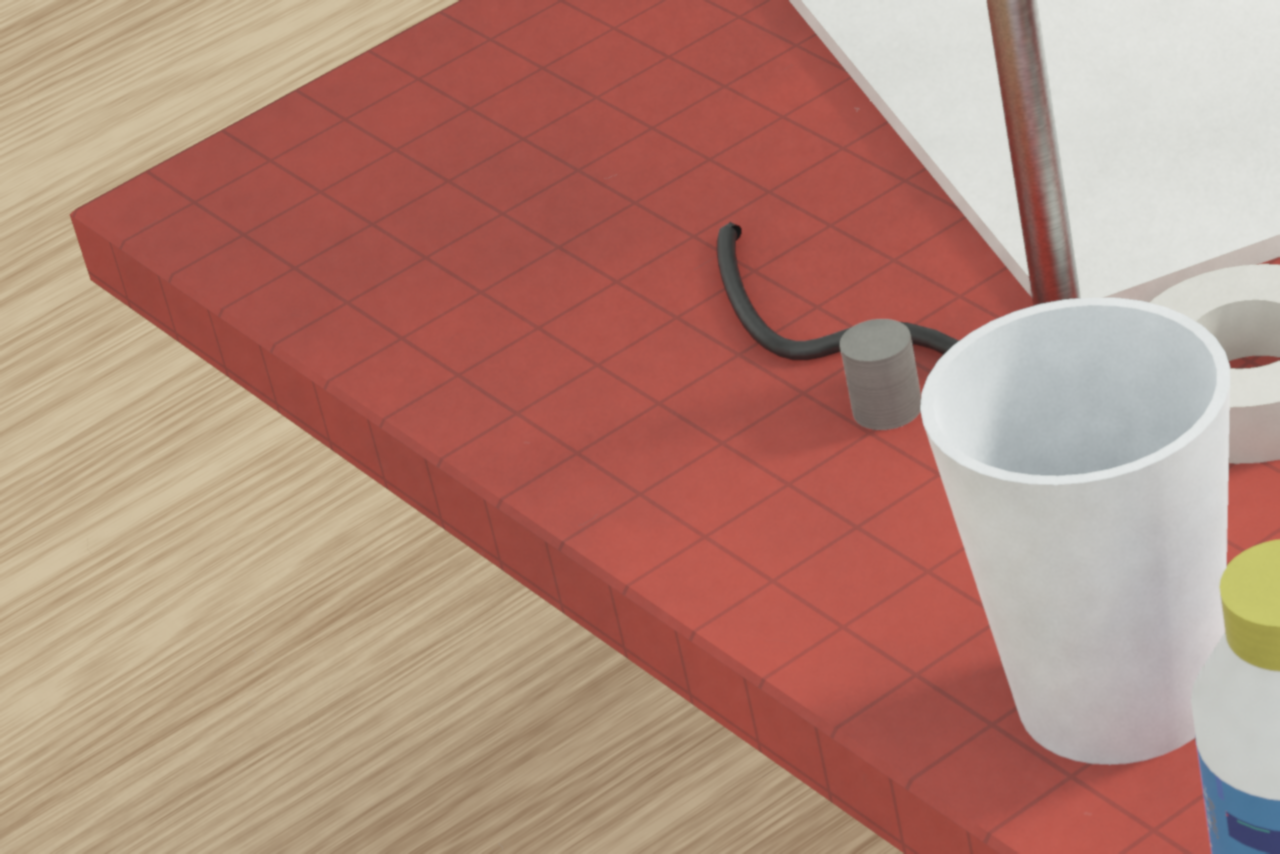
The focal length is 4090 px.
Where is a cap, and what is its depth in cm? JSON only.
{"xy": [881, 374], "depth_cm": 112.4}
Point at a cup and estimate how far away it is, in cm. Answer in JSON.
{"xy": [1100, 543], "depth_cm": 95.6}
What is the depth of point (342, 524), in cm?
222.2
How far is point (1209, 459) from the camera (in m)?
0.96
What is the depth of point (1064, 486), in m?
0.94
